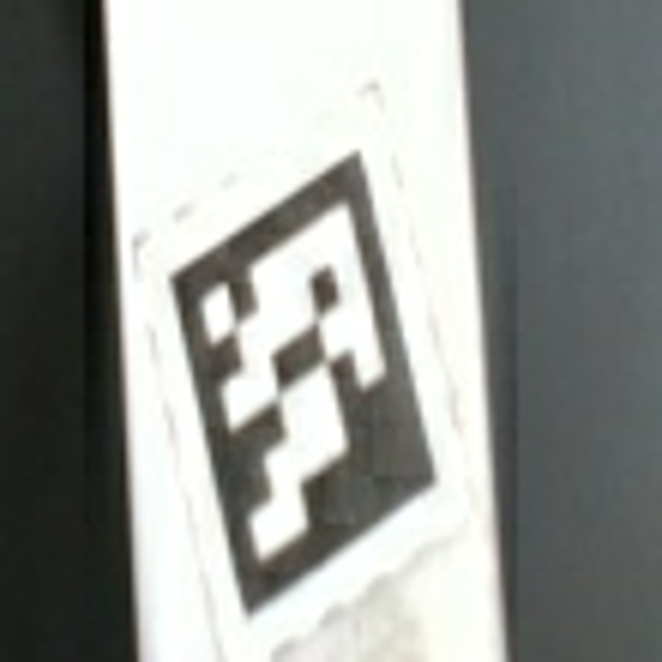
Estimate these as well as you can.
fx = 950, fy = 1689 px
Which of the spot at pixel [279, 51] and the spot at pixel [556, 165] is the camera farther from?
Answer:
the spot at pixel [556, 165]
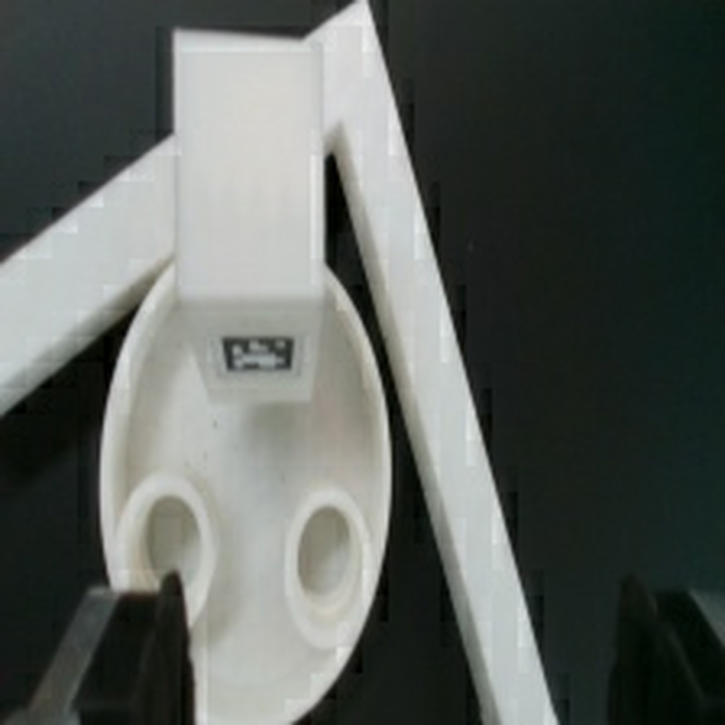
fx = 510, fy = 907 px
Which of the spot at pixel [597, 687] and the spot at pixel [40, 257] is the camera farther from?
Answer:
the spot at pixel [597, 687]
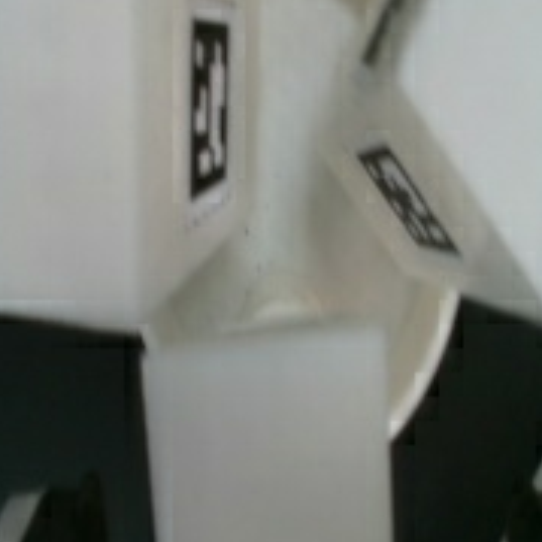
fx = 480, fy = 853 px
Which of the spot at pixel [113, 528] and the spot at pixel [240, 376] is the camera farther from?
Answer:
the spot at pixel [113, 528]
